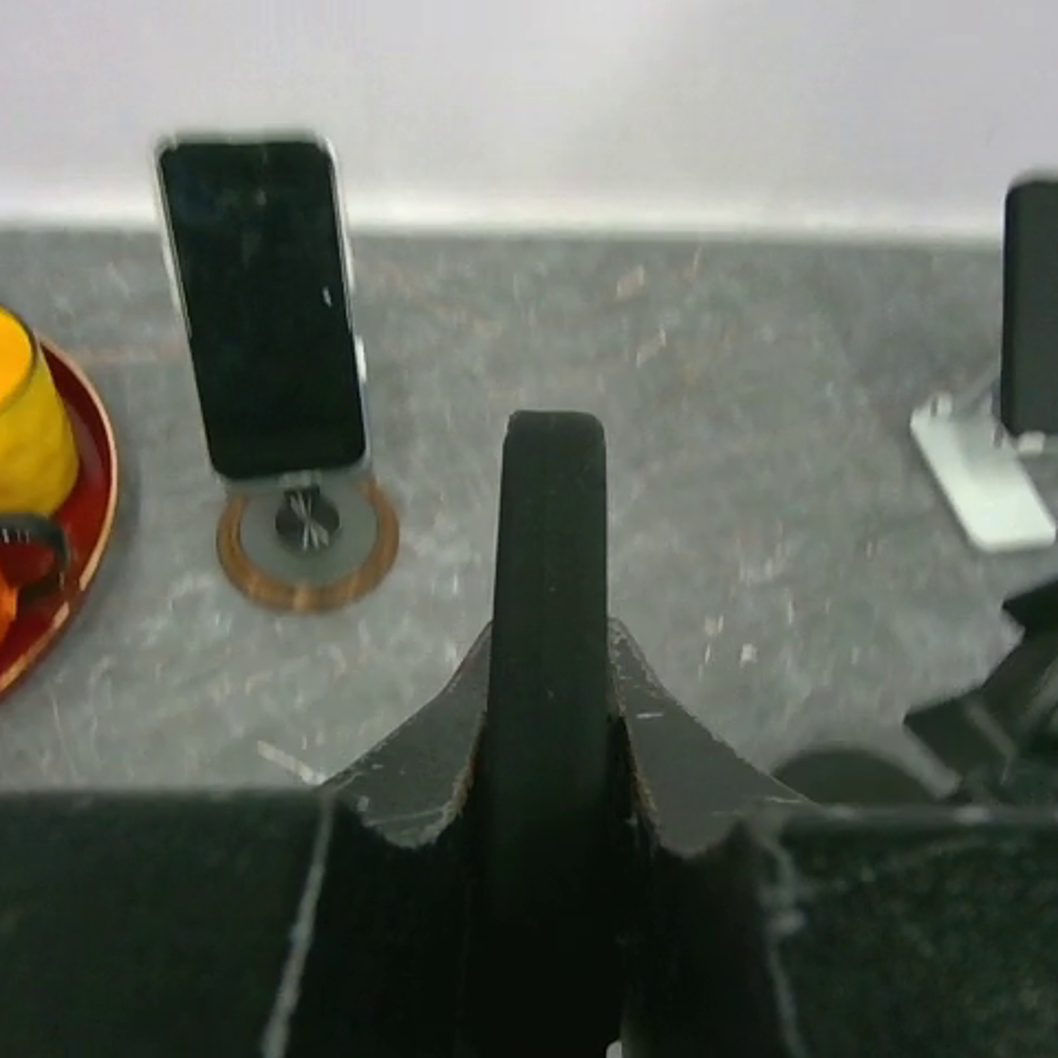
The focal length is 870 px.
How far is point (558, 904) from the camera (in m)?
0.08
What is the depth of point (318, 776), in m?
0.40
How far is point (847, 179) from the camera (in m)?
0.70
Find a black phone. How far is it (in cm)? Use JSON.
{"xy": [256, 236], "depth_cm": 35.9}
